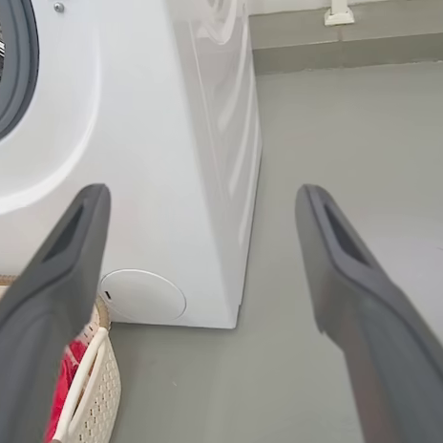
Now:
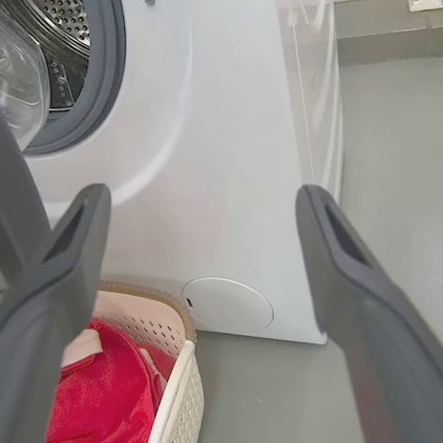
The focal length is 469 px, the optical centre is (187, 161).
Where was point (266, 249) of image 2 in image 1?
[176, 241]
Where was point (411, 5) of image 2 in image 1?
[326, 19]
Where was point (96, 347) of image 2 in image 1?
hidden
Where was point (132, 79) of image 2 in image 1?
[45, 82]
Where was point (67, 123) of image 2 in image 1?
out of view
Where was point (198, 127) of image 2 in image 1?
[107, 127]
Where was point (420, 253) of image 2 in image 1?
hidden
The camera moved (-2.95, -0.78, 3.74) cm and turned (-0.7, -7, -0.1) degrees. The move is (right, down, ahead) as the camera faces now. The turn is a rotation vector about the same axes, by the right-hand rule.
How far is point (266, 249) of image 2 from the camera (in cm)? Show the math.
In image 1: (176, 241)
Lens distortion: small
Corrected for the turn = (176, 241) rotated by (0.7, 7, 0.1) degrees = (233, 235)
Parallax in x = 233 - 266 = -33 px
Pixels from centre = 233 - 187 = 46 px
Depth = (focal length · move right - pixels from centre · move ahead) / parallax = (469 · (-2.95) - 46 · 3.74) / (-33) = (-1383.55 - 172.04) / (-33) = -1555.59 / (-33) = 47.1 cm
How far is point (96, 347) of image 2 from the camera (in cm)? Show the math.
In image 1: hidden, so can't triangulate
Depth ≈ 52.4 cm
